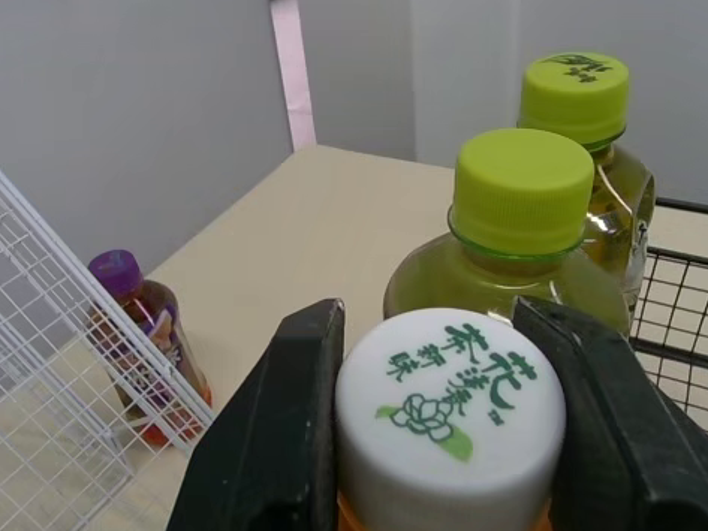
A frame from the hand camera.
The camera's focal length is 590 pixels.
Query: Depth reading at the purple-capped bottle at (x=165, y=323), in cm? Answer in JSON.
Result: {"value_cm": 38.7}
Query: What depth does the camera see the white cap at (x=451, y=416) at, in cm? Answer in JSON.
Result: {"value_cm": 7.2}
Query: Work out how far the surface at (x=71, y=497) is from the camera's viewpoint. I need it in cm. Answer in JSON.
Result: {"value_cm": 41.2}
Query: If I'm looking through this camera, how far away is the surface at (x=277, y=453), in cm? Answer in JSON.
Result: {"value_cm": 6.1}
Query: What's the camera's distance to the surface at (x=562, y=94), in cm? Answer in JSON.
Result: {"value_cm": 16.4}
Query: Tell me how far it is between the surface at (x=472, y=160) and the purple-capped bottle at (x=165, y=323). I need it in cm. Answer in JSON.
Result: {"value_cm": 30.9}
